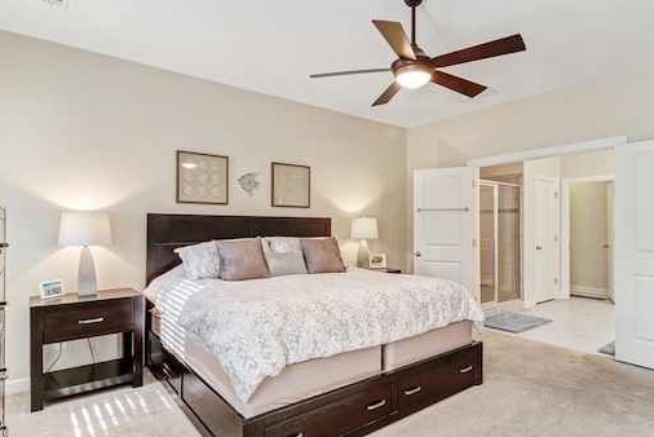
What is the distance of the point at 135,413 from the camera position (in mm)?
2748

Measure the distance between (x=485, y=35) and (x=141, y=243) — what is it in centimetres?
350

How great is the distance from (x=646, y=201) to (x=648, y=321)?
110cm

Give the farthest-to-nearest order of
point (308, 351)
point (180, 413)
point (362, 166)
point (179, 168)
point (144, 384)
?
point (362, 166) → point (179, 168) → point (144, 384) → point (180, 413) → point (308, 351)

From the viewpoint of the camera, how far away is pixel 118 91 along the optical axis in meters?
3.61

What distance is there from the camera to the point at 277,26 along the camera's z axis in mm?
3011

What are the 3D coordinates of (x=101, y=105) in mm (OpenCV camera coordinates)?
(-1967, -988, 3537)

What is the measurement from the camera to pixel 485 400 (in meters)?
2.78

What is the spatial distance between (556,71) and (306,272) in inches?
123

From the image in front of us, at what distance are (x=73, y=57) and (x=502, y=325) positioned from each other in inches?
214

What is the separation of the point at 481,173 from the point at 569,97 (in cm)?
213

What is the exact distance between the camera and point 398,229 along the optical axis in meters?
5.84

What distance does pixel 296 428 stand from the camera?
6.83 ft

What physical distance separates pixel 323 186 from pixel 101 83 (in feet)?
8.33

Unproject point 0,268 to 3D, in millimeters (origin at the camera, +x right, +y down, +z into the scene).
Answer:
(-1357, 210, 1694)

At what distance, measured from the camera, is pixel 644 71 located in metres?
3.50

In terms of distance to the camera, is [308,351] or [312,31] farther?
[312,31]

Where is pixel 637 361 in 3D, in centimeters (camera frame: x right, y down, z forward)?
(288, 132, 341)

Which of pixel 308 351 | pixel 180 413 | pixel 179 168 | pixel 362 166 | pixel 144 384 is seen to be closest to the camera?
pixel 308 351

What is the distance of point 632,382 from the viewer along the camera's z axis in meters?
3.05

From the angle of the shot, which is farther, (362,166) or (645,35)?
(362,166)

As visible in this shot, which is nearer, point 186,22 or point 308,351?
point 308,351

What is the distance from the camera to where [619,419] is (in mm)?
2444
